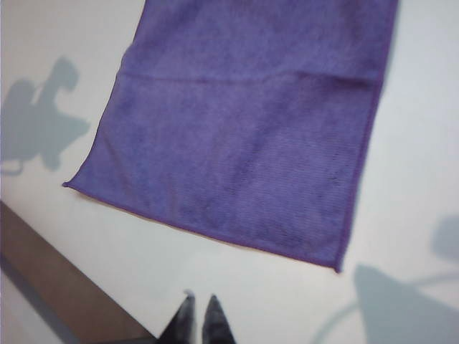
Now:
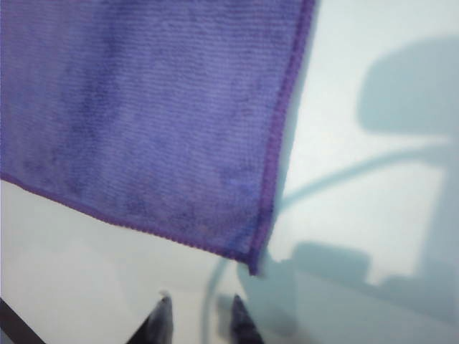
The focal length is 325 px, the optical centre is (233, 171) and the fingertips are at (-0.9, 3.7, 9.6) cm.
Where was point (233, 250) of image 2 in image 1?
[324, 260]
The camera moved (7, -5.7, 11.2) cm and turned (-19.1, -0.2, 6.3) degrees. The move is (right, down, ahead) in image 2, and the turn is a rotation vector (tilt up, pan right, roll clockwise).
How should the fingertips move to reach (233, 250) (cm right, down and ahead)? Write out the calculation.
In image 1: (324, 260)
Lens distortion: small
Corrected for the turn = (324, 260) rotated by (19.1, 0.2, -6.3) degrees = (326, 140)
Shift in y = 140 - 250 = -110 px
Pixels from centre = 140 - 171 = -31 px
Depth = (focal length × move down - pixels from centre × move ahead) / shift = (325 × (-5.7) - (-31) × 11.2) / (-110) = (-1852.5 - (-347.2)) / (-110) = -1505.3 / (-110) = 13.7 cm
Right of the camera = (x - centre x) × depth / focal length = (233 - 233) × 13.7 / 325 = 0.0 cm
Down from the camera = (y - centre y) × depth / focal length = (250 - 171) × 13.7 / 325 = 3.3 cm
From the fingertips = (right, down, depth) - fingertips = (0.0, 3.3, 13.7) - (-0.9, 3.7, 9.6) = (0.9, -0.4, 4.1) cm
Between the fingers? no
